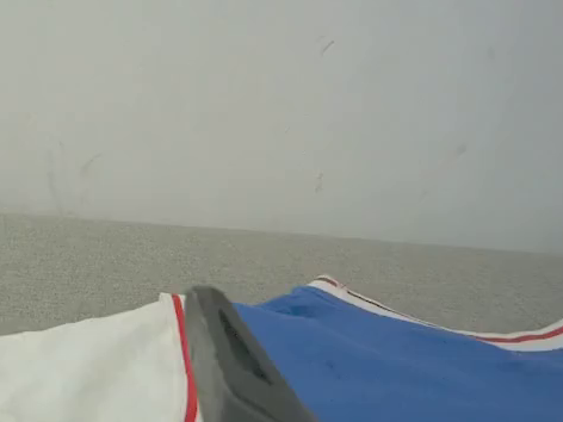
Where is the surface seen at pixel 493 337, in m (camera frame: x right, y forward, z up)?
(0.116, 0.373, -0.073)

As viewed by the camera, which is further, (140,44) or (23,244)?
(140,44)

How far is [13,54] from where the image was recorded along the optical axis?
0.489 m

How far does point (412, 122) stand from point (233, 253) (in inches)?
10.58

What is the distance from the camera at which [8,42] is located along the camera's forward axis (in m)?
0.484

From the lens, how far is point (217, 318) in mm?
97

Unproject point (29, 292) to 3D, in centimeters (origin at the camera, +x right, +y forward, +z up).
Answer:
(-14.1, 31.0, -4.6)

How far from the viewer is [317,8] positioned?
1.775ft

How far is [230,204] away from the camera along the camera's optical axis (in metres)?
0.607

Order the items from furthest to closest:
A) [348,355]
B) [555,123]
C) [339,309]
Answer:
[555,123] → [339,309] → [348,355]

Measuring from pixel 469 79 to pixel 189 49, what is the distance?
253 mm

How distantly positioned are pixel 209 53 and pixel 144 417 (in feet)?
1.230

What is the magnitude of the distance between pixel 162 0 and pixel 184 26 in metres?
0.029

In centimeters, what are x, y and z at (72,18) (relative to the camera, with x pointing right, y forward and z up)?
(-17.6, 49.0, 16.9)

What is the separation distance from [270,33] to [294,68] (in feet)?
0.127

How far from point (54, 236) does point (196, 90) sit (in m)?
0.220

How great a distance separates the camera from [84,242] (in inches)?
15.09

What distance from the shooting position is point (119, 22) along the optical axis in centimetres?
50.2

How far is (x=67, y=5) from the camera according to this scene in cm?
48.5

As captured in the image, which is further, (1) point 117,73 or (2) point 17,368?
(1) point 117,73

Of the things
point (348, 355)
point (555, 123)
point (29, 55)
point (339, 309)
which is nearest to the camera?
point (348, 355)

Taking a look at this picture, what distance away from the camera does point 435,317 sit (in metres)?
0.386

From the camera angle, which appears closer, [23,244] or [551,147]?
[23,244]
